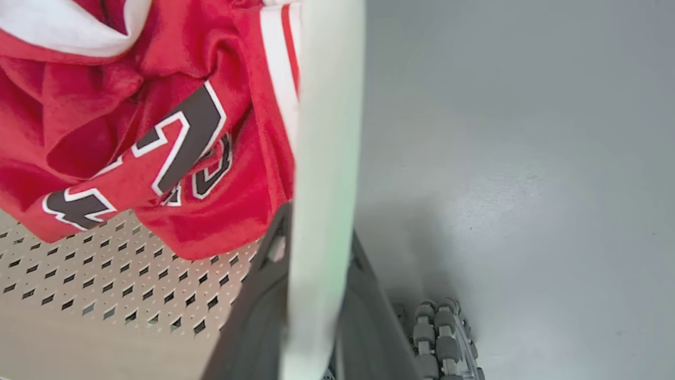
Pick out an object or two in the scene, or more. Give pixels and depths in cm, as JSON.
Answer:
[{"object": "jersey", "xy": [122, 110], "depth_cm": 19.4}]

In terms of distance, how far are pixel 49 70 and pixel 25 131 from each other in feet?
0.106

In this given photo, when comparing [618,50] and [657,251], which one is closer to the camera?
[618,50]

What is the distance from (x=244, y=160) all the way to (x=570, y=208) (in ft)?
1.121

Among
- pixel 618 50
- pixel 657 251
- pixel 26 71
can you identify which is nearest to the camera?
pixel 26 71

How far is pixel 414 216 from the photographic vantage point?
42.7 cm

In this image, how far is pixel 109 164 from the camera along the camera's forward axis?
7.49 inches

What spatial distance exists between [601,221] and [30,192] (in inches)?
18.76

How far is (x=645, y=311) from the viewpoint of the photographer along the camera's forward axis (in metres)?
0.427

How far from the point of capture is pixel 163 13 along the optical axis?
0.189 m

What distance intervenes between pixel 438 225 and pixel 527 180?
0.098 m

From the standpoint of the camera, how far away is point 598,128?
0.361 metres

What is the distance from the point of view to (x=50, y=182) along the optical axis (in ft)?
0.601

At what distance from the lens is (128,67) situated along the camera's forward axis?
189 millimetres

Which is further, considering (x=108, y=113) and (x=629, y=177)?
(x=629, y=177)

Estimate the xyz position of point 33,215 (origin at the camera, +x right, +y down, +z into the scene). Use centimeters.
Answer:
(-15.9, 1.3, 18.1)

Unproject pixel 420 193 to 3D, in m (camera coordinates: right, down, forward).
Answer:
(0.087, 0.004, 0.415)

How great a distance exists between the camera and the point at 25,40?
0.519 feet
